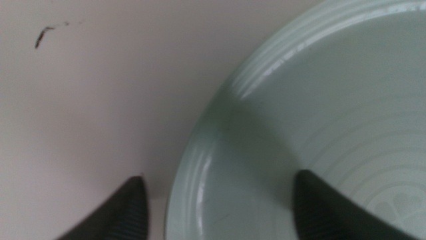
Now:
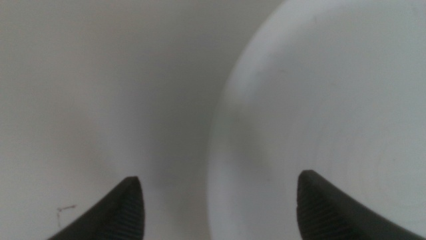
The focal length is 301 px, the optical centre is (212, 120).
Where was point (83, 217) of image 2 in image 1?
on the gripper
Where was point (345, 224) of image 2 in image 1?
on the gripper
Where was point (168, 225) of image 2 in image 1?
out of view
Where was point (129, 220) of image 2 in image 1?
on the gripper
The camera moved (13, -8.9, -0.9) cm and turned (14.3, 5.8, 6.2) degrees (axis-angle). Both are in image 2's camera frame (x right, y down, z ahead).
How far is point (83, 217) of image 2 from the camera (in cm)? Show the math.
Same point in image 1: it moves with the camera, so can't triangulate
Estimated depth ~ 8.7 cm
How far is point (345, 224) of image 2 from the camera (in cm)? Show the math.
Same point in image 1: it moves with the camera, so can't triangulate
Estimated depth ~ 8.2 cm
